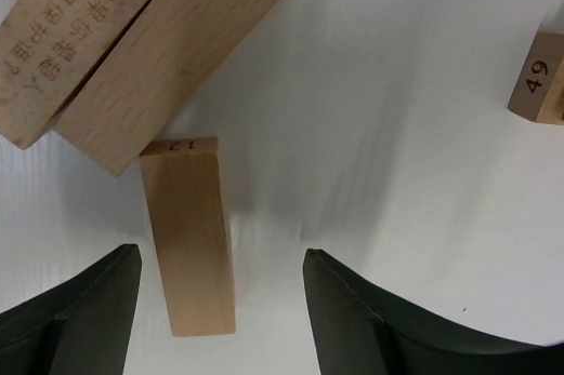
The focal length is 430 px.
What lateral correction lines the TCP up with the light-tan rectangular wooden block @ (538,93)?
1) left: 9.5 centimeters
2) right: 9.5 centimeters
2) right: 9.5 centimeters
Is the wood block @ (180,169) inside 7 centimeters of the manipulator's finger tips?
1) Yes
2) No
1) Yes
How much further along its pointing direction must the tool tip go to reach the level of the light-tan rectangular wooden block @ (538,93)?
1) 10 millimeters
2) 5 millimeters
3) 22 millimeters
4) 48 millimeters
3) 22 millimeters
